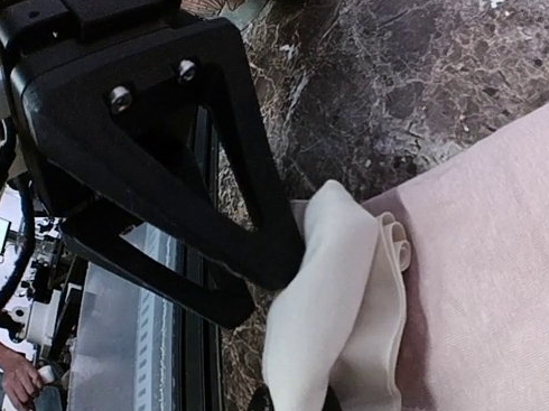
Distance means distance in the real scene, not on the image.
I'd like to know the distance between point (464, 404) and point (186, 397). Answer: ~16.2 centimetres.
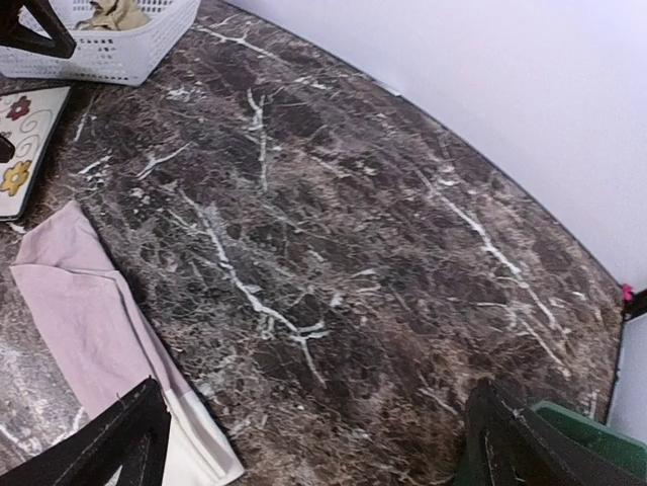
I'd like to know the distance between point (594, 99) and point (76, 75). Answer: ~69.1 centimetres.
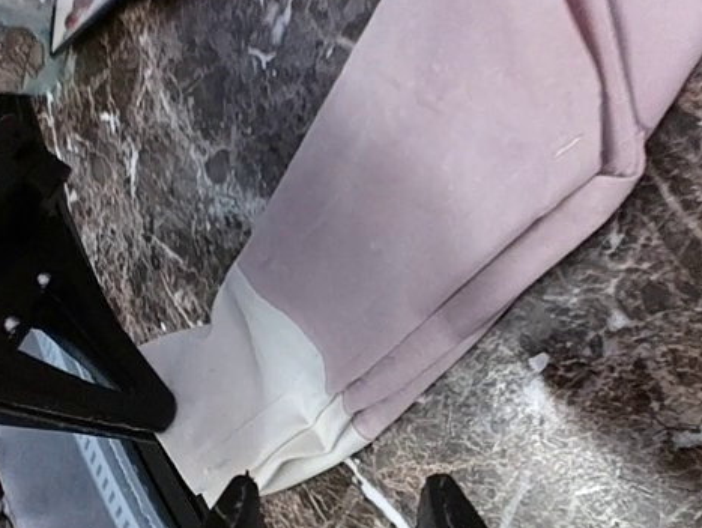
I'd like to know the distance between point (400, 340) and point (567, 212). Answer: ~6.0 centimetres.
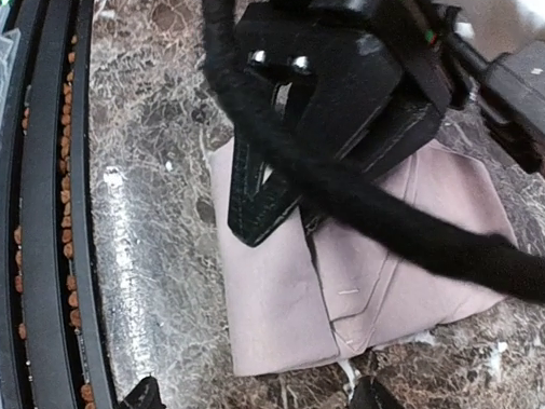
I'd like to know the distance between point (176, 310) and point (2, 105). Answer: ~17.2 centimetres.
